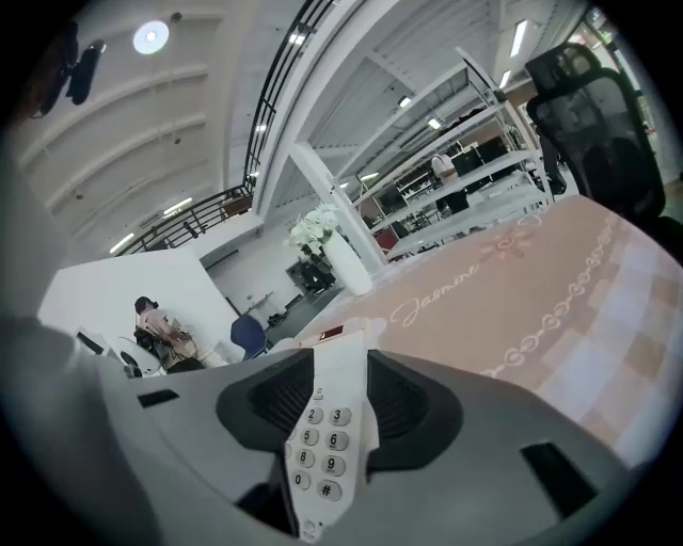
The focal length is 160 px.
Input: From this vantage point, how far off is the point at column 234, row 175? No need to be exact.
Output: 4.19 meters
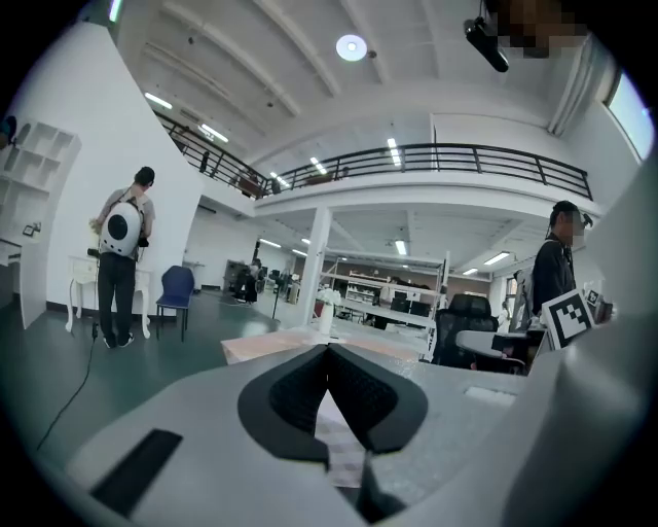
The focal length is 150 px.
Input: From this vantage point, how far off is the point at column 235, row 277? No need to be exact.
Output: 4.54 meters
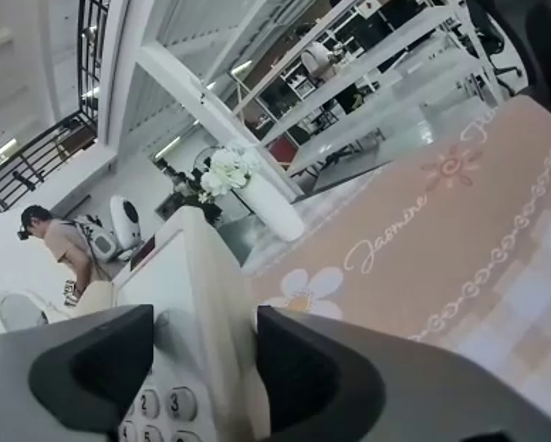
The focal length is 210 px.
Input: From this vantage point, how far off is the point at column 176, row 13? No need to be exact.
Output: 1.70 meters
